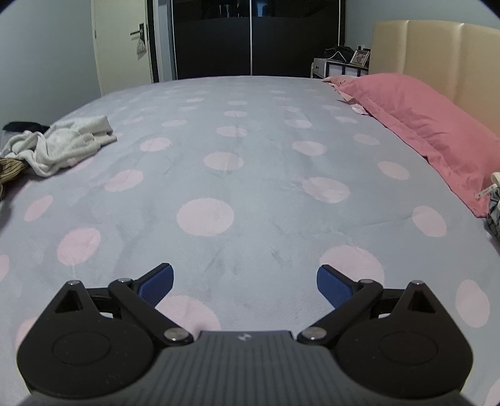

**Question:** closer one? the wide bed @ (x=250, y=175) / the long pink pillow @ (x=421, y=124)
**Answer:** the wide bed

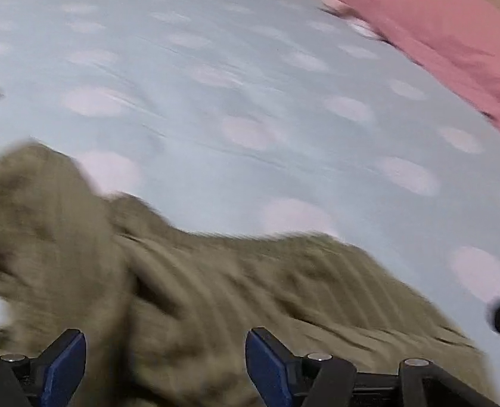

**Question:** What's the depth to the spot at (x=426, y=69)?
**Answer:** about 0.816 m

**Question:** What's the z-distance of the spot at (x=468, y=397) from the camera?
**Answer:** about 0.081 m

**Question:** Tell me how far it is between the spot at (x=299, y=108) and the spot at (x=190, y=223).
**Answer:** about 0.268 m

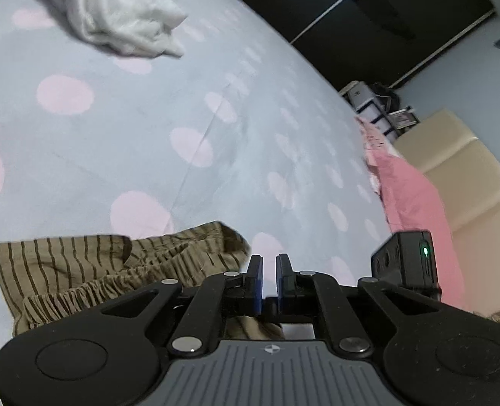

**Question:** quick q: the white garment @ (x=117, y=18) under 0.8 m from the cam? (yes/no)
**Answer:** yes

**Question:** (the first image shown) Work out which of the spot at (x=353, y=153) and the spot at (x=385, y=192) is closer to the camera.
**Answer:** the spot at (x=385, y=192)

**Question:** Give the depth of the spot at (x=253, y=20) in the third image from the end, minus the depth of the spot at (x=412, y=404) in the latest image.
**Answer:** 1.700 m

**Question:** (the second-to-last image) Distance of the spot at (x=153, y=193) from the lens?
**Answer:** about 0.377 m

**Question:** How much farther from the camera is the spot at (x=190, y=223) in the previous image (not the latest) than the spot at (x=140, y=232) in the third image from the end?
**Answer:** 0.091 m

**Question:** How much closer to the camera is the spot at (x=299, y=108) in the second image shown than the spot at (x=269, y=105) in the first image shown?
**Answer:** 0.151 m

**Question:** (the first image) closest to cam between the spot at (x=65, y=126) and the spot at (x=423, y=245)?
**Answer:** the spot at (x=423, y=245)

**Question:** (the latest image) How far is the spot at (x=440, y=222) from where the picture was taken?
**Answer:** about 0.844 m

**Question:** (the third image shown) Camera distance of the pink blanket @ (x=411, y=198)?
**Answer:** about 0.879 m

